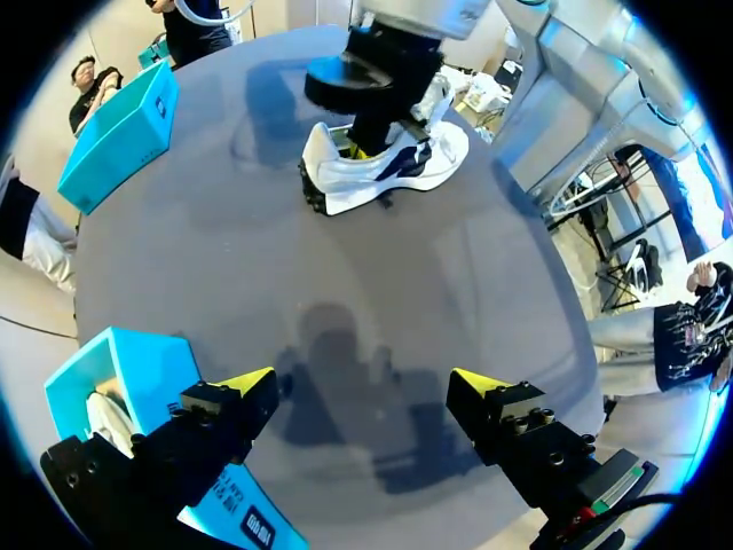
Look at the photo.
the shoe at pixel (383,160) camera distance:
268 mm.
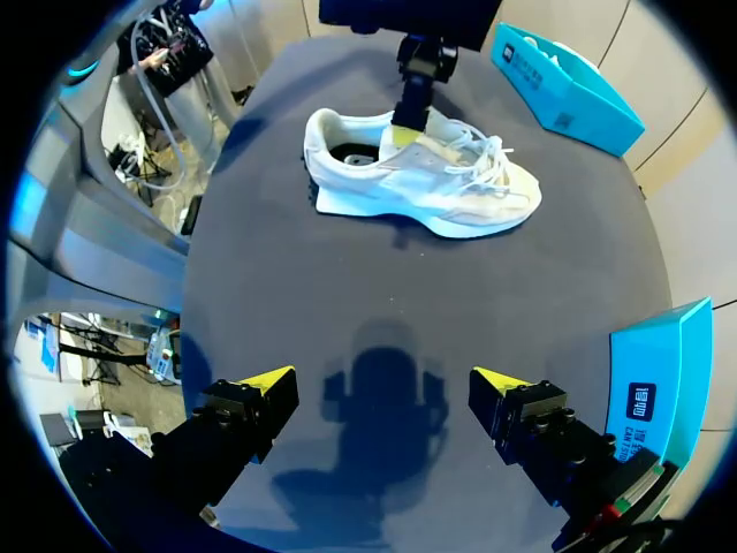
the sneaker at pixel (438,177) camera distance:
215 mm.
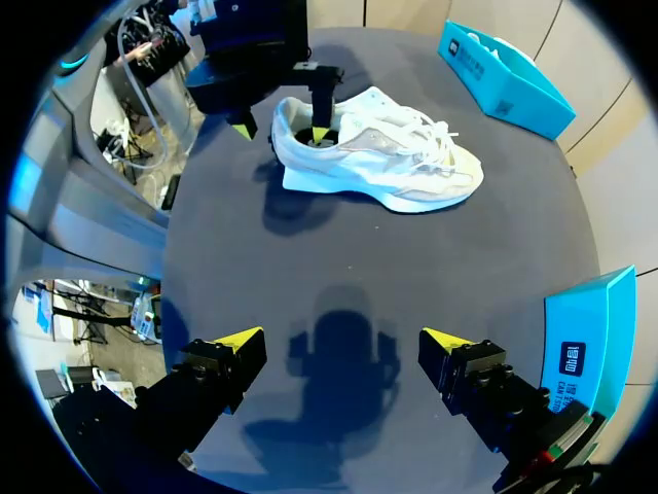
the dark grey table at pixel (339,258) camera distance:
269 mm.
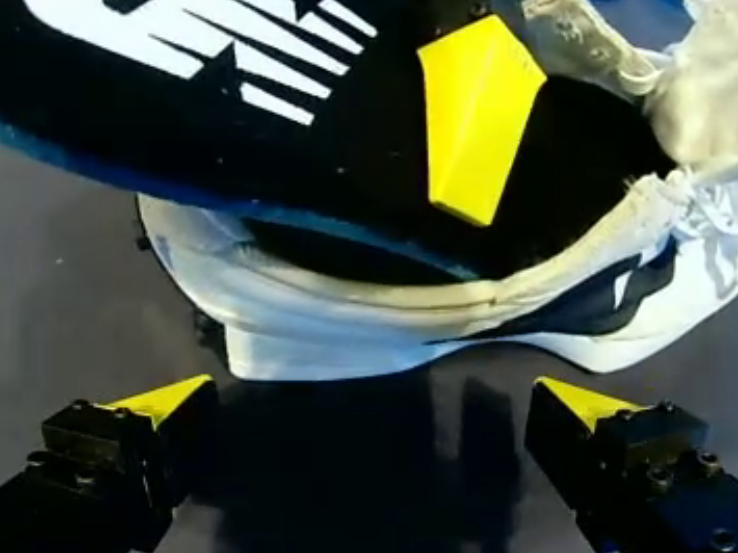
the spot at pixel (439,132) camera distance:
81 mm.
